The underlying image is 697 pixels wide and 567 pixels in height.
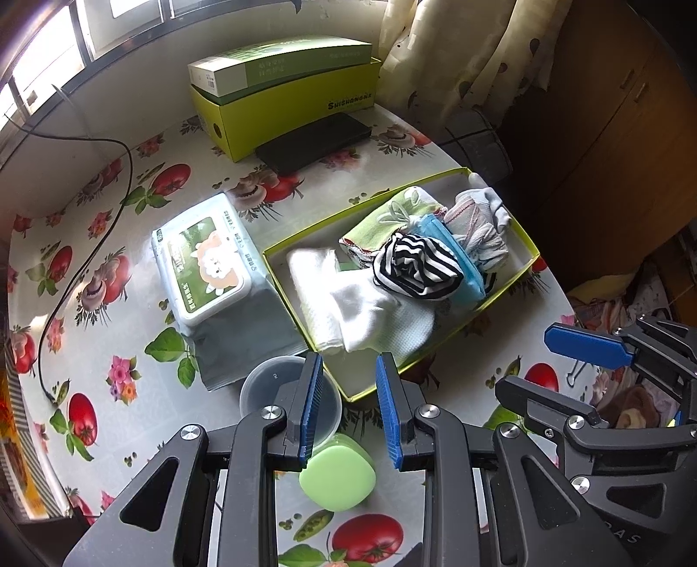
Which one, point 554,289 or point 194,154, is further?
point 194,154

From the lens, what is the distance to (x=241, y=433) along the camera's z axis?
0.224ft

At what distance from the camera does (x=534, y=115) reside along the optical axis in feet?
1.824

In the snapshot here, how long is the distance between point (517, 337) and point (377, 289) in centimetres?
18.9

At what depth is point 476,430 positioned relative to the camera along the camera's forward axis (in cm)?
7.1

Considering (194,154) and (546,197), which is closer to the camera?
(194,154)

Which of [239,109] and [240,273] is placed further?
[239,109]

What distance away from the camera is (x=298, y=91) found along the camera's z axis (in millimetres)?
285

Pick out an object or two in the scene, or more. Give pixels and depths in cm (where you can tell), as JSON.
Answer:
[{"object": "clear plastic tub", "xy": [262, 388]}, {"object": "pale green rounded case", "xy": [338, 478], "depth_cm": 14.9}, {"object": "yellow-green box", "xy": [288, 114], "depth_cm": 30.9}, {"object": "black flat case", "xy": [314, 142], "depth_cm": 33.1}, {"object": "black cable", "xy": [131, 172]}, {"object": "flatter green box", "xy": [279, 66], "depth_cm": 23.2}]

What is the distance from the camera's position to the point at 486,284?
264 millimetres

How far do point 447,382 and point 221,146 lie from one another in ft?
1.383

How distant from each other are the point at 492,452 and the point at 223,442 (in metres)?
0.083

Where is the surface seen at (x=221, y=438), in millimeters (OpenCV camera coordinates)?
(-40, 47, 70)

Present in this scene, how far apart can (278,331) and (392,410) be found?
0.143 meters

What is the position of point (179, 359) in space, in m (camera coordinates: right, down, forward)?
(-0.166, 0.066, 0.223)

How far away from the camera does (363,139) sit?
35.5cm

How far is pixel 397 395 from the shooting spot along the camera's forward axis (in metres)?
0.090

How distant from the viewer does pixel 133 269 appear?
0.823 ft
